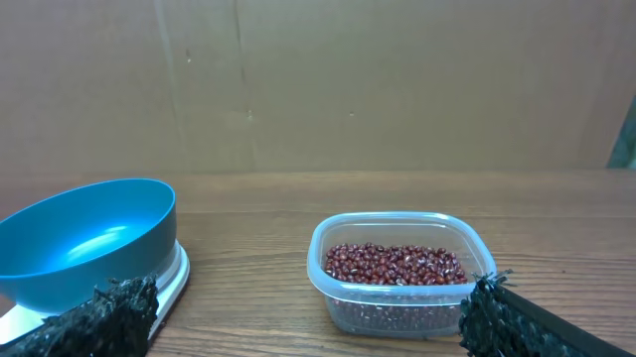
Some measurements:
Tell me if the fingertips are on the left or right side of the white scale at (21, 320) as seen in the image.
right

what's the camera-frame offset from the blue bowl at (93, 234) to the white scale at (21, 320) (left/right, up/down, forward/back)? Give it in centimetres. No need to be exact.
2 left, 7 down, 7 back

